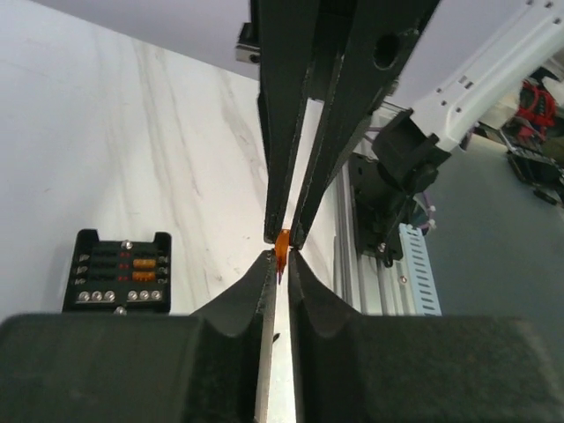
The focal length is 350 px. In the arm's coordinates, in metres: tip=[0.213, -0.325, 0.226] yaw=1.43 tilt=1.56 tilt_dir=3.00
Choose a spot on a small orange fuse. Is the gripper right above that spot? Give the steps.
Small orange fuse: at (283, 241)
Spot straight below the gripper: (267, 254)
Error right in the image ≈ 0.003 m
Error up in the image ≈ -0.001 m
Image right, in the arm's axes = (cos(yaw), sin(yaw)) = (cos(1.43), sin(1.43)) = (0.140, 0.990)
Image up, in the arm's axes = (-sin(yaw), cos(yaw)) = (-0.990, 0.140)
Move = error right × image right + error up × image up = 0.003 × (0.140, 0.990) + (-0.001) × (-0.990, 0.140) = (0.001, 0.003) m
Goal = tip + move = (0.213, -0.325) + (0.001, 0.003) = (0.214, -0.322) m
Length of the move = √(0.001² + 0.003²) = 0.003 m
Lined up (within 0.02 m)? 0.003 < 0.02, so yes
